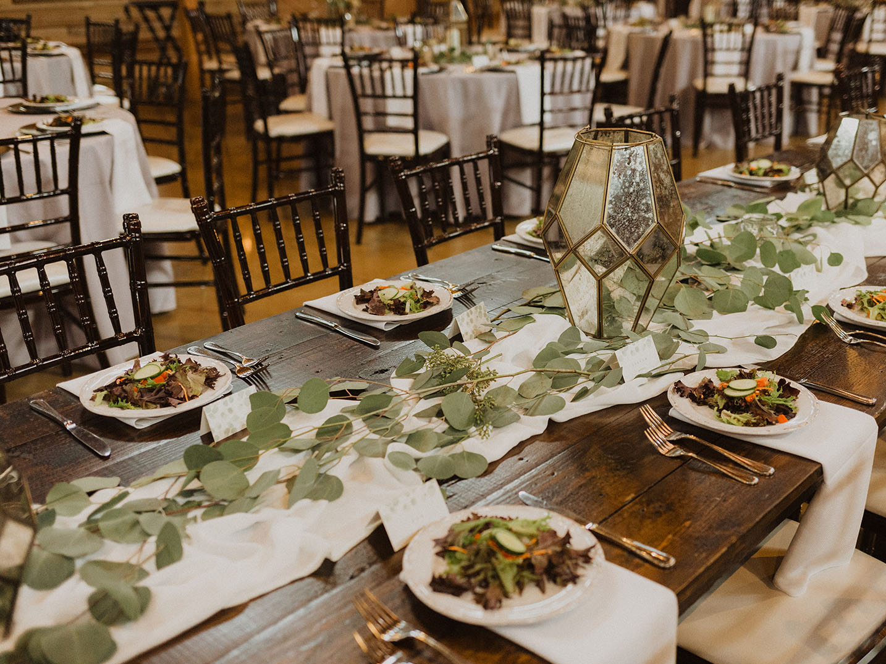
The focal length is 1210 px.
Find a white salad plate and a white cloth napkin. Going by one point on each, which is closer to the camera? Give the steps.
White salad plate: at (513, 606), depth ≈ 124.8 cm
White cloth napkin: at (831, 498), depth ≈ 157.2 cm
Depths: 124.8 < 157.2
Closer: white salad plate
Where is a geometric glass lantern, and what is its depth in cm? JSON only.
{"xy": [614, 230], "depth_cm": 174.2}
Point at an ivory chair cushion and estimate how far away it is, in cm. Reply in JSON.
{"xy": [788, 620], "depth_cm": 162.8}
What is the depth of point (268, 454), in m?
1.527
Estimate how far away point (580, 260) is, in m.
1.786
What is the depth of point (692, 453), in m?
1.552
